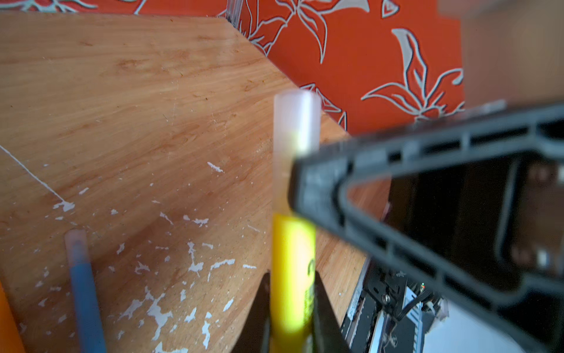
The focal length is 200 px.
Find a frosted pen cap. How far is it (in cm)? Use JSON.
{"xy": [75, 237], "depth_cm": 20.6}
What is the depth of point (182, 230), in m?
0.26
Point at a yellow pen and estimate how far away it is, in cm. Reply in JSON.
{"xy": [298, 103], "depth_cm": 5.8}
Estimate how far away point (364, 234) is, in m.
0.06
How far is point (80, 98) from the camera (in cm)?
30.0
